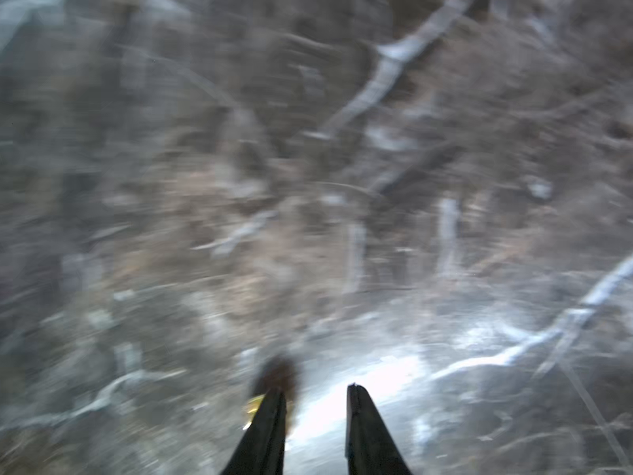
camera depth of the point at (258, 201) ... 168 millimetres
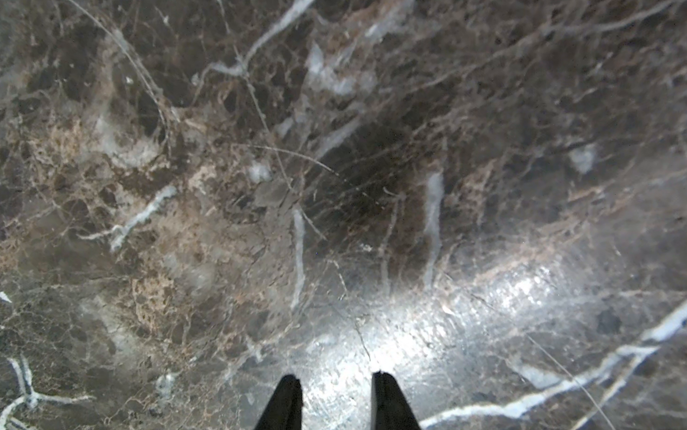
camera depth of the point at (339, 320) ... 131 millimetres
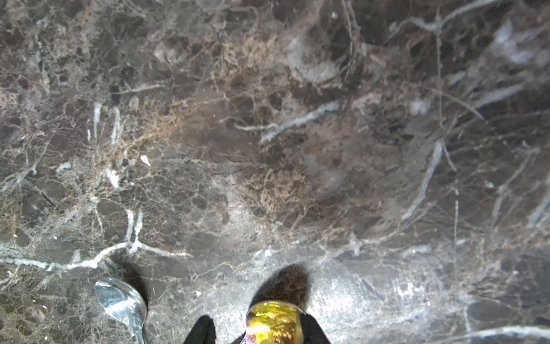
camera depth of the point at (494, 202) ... 130 millimetres
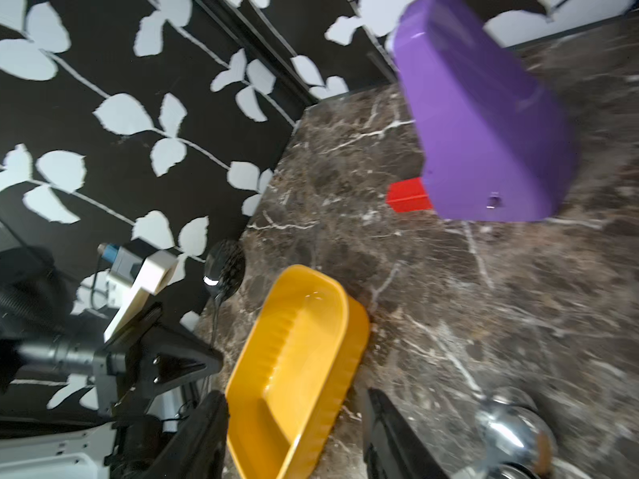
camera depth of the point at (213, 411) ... 76 millimetres
